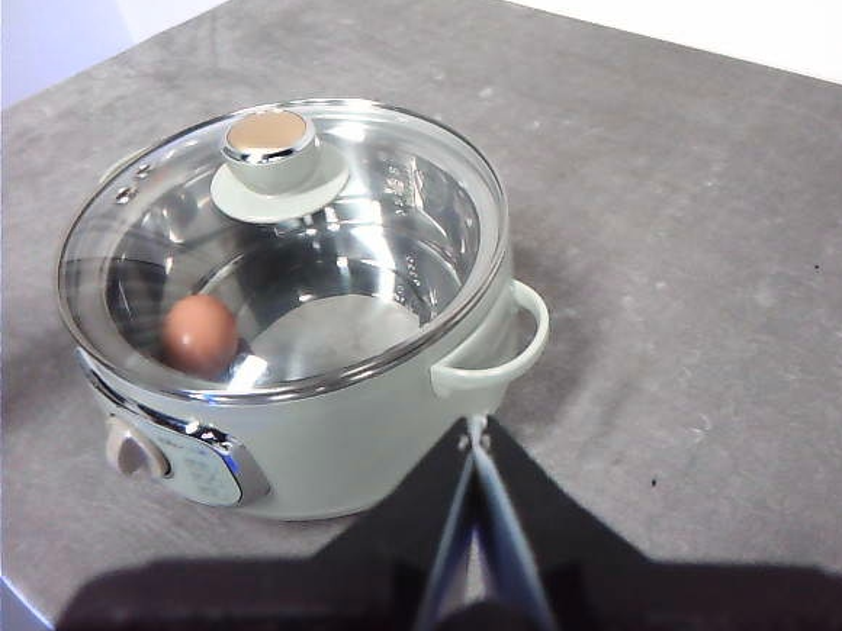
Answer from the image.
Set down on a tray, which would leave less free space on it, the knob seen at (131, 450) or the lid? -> The lid
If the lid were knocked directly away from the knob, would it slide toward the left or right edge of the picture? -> Right
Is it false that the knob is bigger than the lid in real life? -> Yes
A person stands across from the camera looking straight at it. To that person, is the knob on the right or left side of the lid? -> Right
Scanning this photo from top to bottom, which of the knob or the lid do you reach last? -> The knob
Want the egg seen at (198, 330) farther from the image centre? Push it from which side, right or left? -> Right
